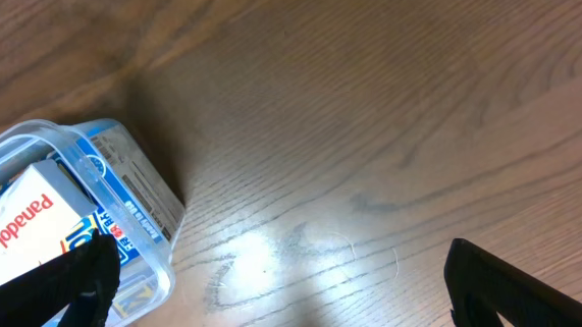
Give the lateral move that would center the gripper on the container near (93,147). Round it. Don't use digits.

twelve centimetres to the left

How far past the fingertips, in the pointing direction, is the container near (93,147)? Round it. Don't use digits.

eleven centimetres

